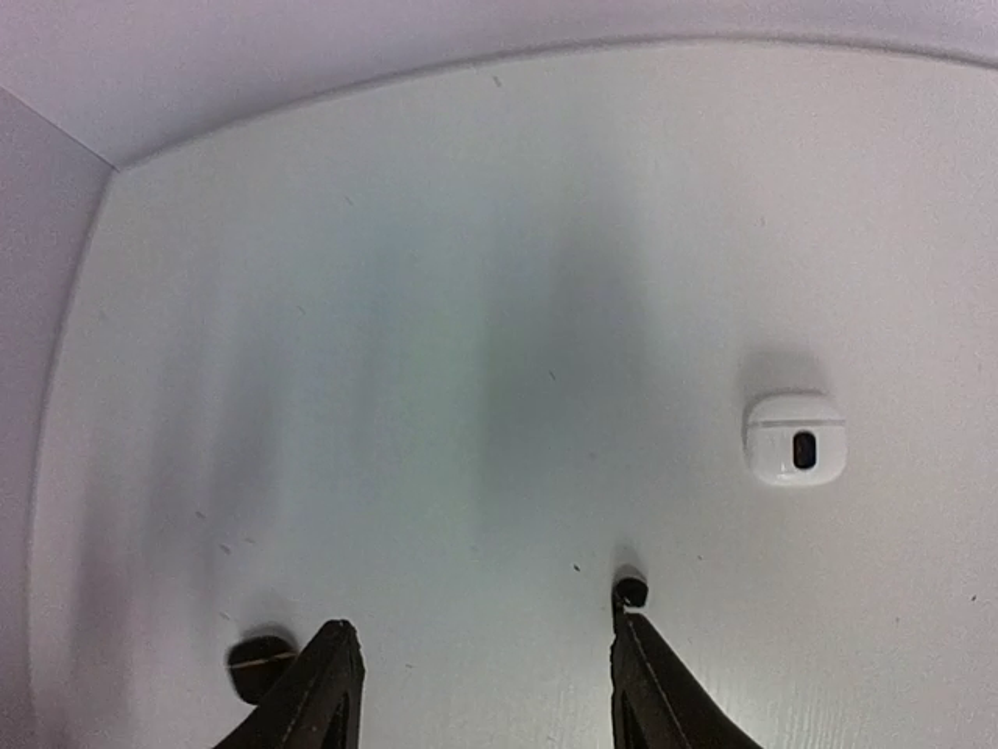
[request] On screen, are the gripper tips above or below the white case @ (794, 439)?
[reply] below
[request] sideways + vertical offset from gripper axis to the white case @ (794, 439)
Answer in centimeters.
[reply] right 15.1 centimetres; down 4.2 centimetres
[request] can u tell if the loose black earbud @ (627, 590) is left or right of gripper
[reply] right
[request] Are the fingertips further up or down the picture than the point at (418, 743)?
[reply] up
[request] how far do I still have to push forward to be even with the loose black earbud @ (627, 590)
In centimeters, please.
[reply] 11.8 centimetres
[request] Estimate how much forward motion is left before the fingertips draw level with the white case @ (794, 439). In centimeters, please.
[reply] 13.1 centimetres
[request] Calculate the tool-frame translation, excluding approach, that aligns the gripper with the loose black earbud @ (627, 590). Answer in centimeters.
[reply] right 7.4 centimetres; down 12.4 centimetres
